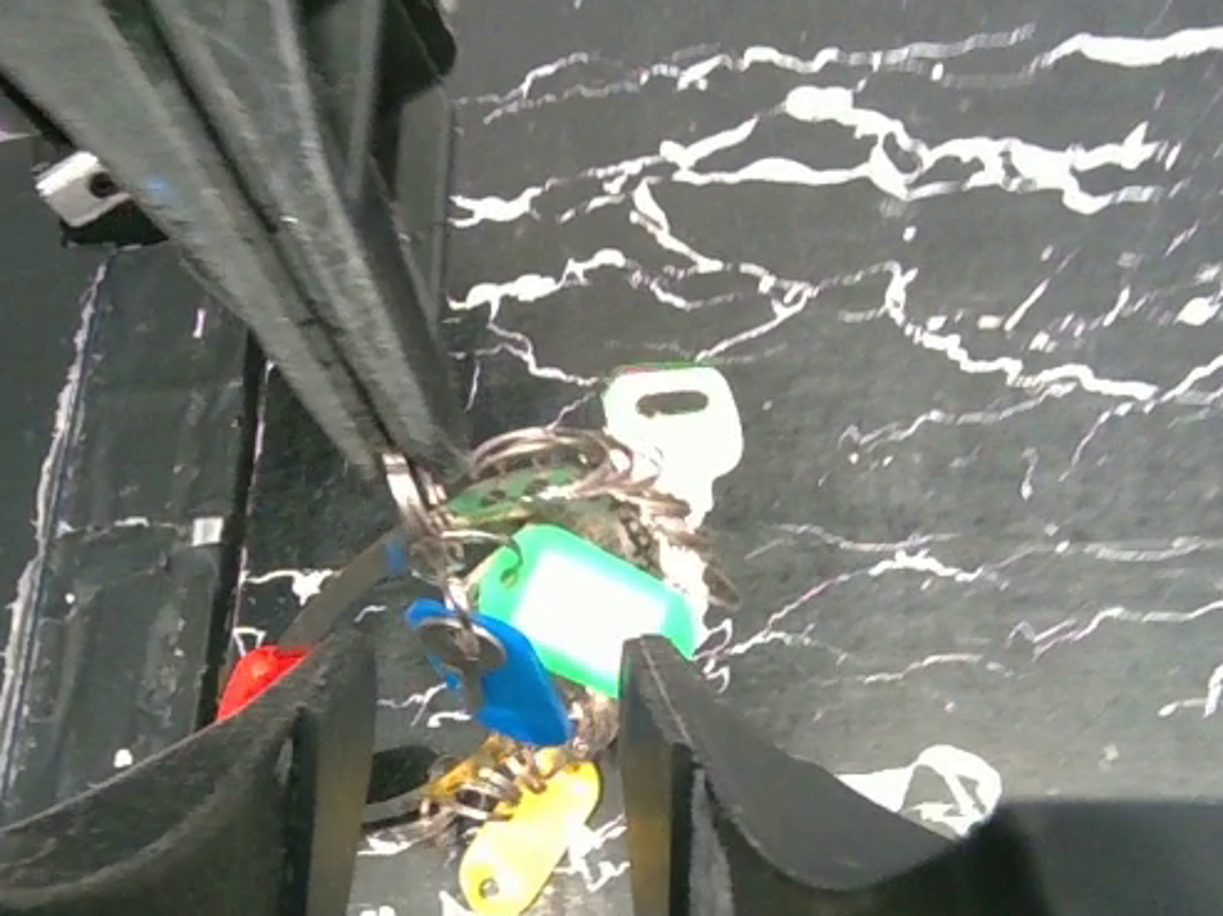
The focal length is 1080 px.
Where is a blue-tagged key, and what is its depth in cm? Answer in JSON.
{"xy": [482, 654], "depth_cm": 17.5}
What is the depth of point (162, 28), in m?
0.130
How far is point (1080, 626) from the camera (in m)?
0.276
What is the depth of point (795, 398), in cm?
31.4
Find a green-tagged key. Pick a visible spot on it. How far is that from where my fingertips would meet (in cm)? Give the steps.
Where the fingertips would meet: pixel (490, 655), depth ≈ 14.9 cm
Green-tagged key: pixel (571, 592), depth ≈ 17.6 cm
Ahead = object depth - fingertip depth = 17.6 - 14.9 = 2.7 cm
Right of the fingertips ≈ 1.2 cm
Down from the fingertips ≈ -0.7 cm
Distance = √(ahead² + right² + down²) = √(2.7² + 1.2² + (-0.7)²) = 3.0 cm
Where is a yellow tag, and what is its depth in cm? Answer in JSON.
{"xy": [519, 845], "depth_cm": 28.0}
